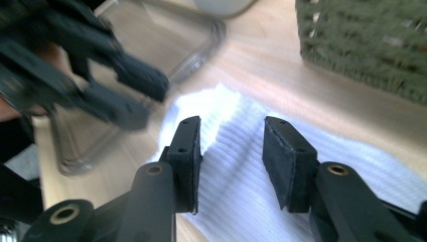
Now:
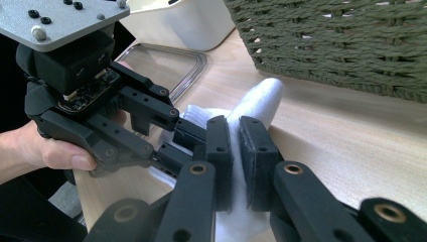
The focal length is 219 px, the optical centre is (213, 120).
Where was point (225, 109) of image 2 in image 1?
[252, 111]
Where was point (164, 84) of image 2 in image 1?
[164, 56]
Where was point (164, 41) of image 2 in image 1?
out of view
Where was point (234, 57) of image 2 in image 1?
[265, 34]
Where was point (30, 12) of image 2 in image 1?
out of view
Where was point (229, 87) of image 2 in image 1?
[258, 78]
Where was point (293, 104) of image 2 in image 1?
[362, 127]
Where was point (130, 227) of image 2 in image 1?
on the gripper
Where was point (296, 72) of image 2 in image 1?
[372, 77]
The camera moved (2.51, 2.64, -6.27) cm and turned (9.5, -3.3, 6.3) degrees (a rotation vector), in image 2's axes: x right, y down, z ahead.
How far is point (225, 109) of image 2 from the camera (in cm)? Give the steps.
Same point in image 1: (252, 111)
Lens distortion: small
With the camera's turn undone = (252, 111) rotated by (-9.5, 3.3, -6.3) degrees = (266, 142)
Parallax in x = 266 − 225 = 41 px
Pixels from centre = 266 − 213 = 53 px
Depth = (focal length × move right − pixels from centre × move ahead) / parallax = (219 × 2.51 − 53 × (-6.27)) / 41 = (549.69 − (-332.31)) / 41 = 882 / 41 = 21.5 cm
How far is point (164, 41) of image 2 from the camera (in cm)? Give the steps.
Same point in image 1: out of view, so can't triangulate
Depth ≈ 36.8 cm
